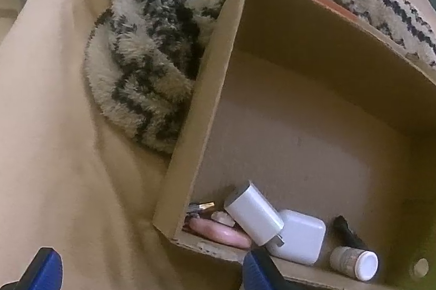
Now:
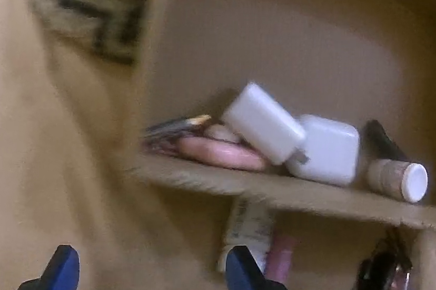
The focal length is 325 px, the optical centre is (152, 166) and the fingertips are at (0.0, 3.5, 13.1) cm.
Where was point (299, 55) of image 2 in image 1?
[288, 163]
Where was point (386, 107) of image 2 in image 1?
[352, 205]
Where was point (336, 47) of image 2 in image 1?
[318, 157]
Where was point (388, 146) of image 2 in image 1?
[349, 237]
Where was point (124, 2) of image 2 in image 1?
[163, 107]
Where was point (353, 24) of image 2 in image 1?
[335, 139]
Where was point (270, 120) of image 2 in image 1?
[259, 212]
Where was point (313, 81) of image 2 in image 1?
[295, 183]
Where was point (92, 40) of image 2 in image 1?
[134, 132]
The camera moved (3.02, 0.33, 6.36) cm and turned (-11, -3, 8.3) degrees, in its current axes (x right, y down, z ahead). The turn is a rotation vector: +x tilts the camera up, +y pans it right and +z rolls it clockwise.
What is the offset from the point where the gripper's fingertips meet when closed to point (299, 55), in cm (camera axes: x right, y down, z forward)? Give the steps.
Same point in image 1: (288, 163)
Lens distortion: too large to triangulate
Estimated depth ≈ 20.0 cm
Right of the camera ≈ 10.2 cm
Down from the camera ≈ -7.7 cm
From the fingertips = (right, down, depth) − fingertips = (10.2, -7.7, 20.0) − (0.0, 3.5, 13.1) = (10.2, -11.2, 6.9) cm
If I closed now, would that point be between the fingertips? no
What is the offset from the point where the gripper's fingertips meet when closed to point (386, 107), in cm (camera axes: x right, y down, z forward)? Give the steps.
Same point in image 1: (352, 205)
Lens distortion: too large to triangulate
Estimated depth ≈ 20.7 cm
Right of the camera ≈ 18.7 cm
Down from the camera ≈ -4.7 cm
From the fingertips = (right, down, depth) − fingertips = (18.7, -4.7, 20.7) − (0.0, 3.5, 13.1) = (18.7, -8.2, 7.6) cm
If I closed now, would that point be between the fingertips? no
